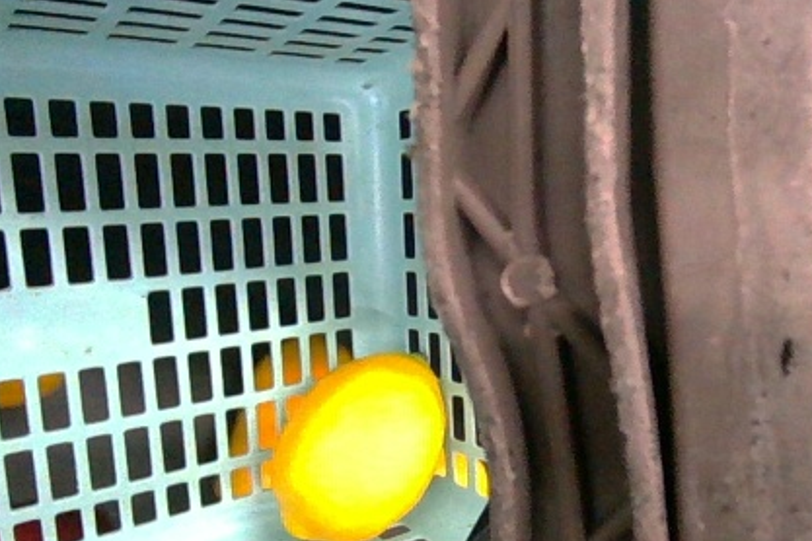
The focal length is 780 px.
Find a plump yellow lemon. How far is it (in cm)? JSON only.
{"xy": [363, 448], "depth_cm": 32.1}
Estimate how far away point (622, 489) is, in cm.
7.4
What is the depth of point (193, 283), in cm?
31.0
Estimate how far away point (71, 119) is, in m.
0.276
